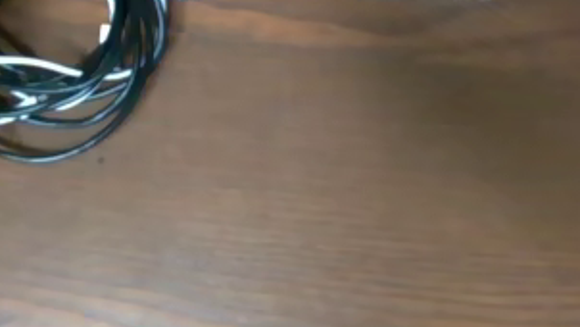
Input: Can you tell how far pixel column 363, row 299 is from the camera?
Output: 14.0 inches
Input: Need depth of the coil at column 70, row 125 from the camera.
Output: 14.5 inches
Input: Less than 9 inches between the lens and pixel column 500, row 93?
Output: no
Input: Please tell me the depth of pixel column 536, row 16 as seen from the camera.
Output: 15.3 inches
